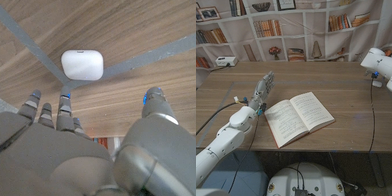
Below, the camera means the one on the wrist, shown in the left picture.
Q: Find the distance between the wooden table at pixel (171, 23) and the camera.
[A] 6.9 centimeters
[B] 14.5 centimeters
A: B
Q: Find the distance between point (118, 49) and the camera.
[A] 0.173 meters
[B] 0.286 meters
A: A
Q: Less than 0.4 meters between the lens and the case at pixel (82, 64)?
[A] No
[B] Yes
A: B
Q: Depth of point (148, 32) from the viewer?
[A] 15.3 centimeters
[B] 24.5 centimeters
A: A
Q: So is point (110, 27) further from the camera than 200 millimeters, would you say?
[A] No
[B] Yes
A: A
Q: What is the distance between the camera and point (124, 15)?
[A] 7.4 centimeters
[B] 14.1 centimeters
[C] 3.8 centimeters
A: B
